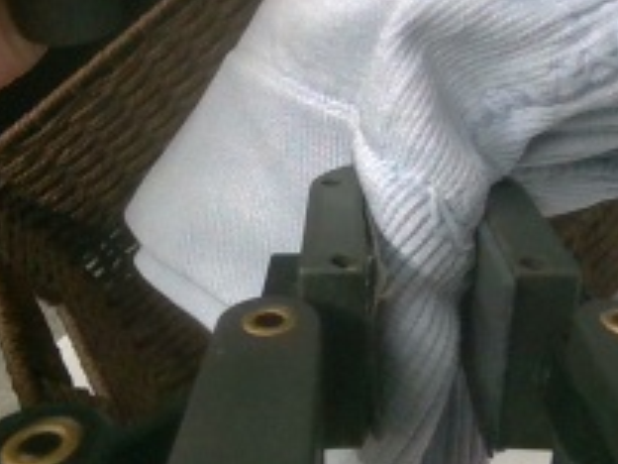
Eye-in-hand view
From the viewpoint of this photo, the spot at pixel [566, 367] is 7.3 centimetres away.
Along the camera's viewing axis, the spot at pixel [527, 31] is 9.2 centimetres out.
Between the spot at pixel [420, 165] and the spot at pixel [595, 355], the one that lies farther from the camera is the spot at pixel [420, 165].
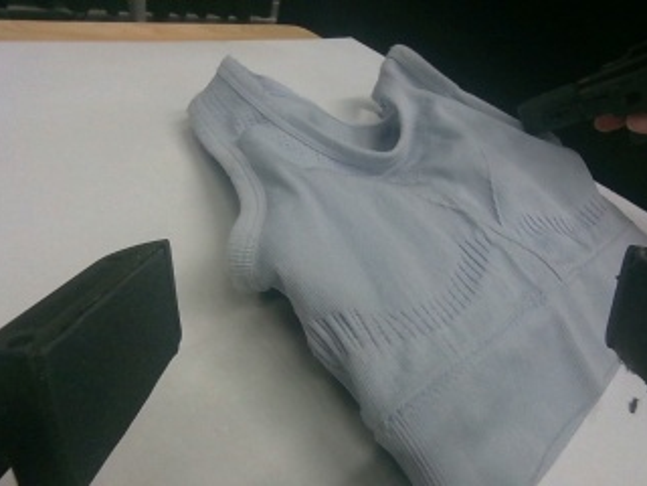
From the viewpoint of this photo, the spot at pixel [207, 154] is 30.0 centimetres away.
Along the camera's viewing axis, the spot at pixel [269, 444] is 16.7 centimetres out.
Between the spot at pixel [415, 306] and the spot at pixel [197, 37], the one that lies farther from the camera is the spot at pixel [197, 37].
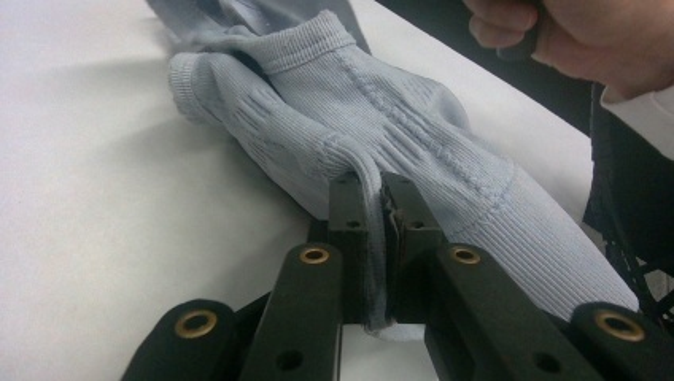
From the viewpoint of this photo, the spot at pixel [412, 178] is 14.3 centimetres away.
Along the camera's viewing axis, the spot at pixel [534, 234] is 12.2 centimetres out.
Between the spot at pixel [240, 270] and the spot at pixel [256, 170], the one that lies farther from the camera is the spot at pixel [256, 170].
